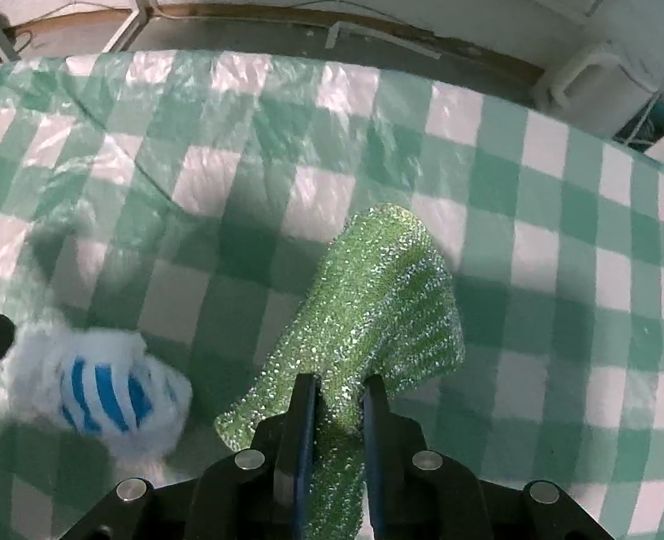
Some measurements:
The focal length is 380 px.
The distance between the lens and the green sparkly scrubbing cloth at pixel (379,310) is 11 centimetres.
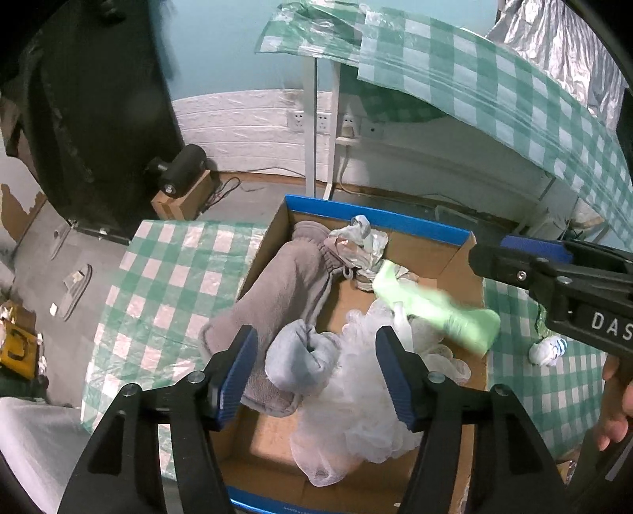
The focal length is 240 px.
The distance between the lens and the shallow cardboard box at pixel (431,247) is 27 centimetres.
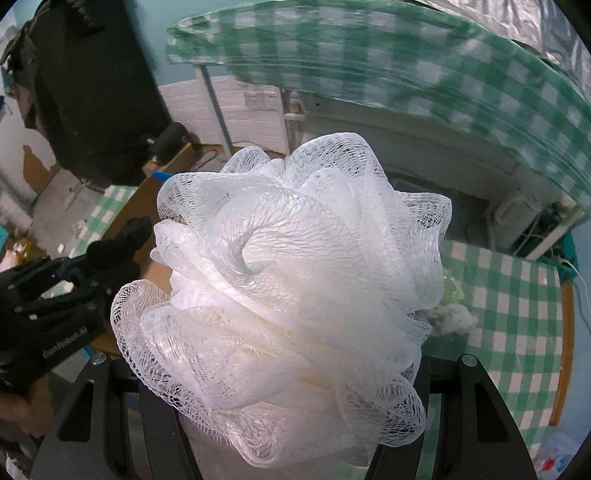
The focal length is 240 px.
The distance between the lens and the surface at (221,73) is 73 centimetres.
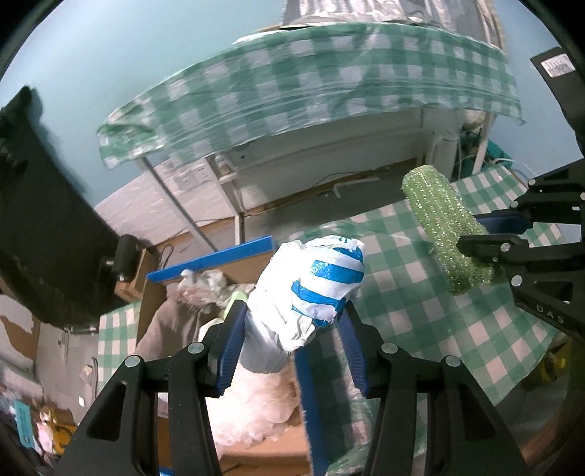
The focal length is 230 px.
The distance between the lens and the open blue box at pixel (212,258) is 30 centimetres.
